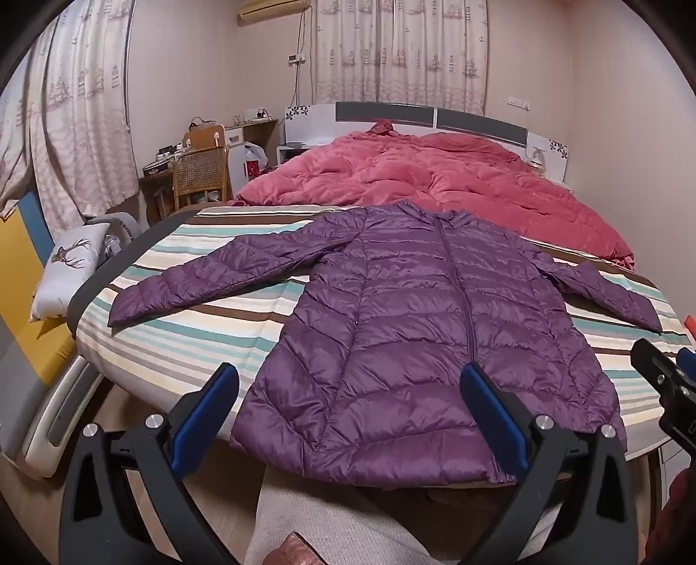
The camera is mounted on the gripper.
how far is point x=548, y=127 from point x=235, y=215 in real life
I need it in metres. Close to 2.819 metres.
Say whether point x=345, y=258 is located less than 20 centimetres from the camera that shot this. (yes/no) No
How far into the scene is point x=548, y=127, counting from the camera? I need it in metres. Maybe 1.653 metres.
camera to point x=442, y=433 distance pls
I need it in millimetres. 170 millimetres, roughly.
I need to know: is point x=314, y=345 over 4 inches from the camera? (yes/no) Yes
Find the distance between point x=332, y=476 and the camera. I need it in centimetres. Depth: 15.4 centimetres.
